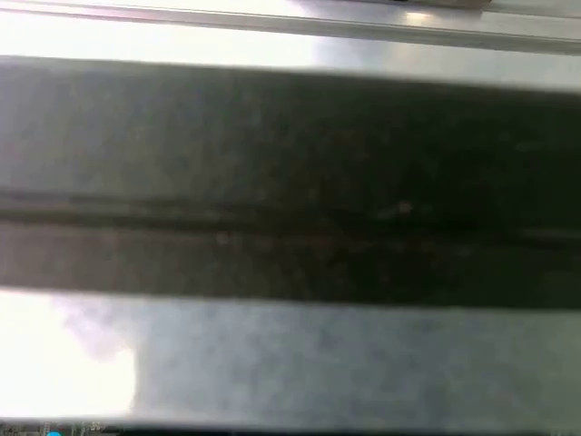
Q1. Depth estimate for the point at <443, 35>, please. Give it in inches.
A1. That's 8.1 inches.

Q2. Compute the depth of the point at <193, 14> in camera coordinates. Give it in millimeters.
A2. It's 198 millimeters away.

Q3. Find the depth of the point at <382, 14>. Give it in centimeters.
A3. Maybe 20.3 centimeters.

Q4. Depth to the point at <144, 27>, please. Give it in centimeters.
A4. I'd say 19.6 centimeters.

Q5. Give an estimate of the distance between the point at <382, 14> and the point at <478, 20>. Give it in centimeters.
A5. ~5.6 centimeters

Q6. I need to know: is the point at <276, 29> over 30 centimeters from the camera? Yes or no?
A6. No.

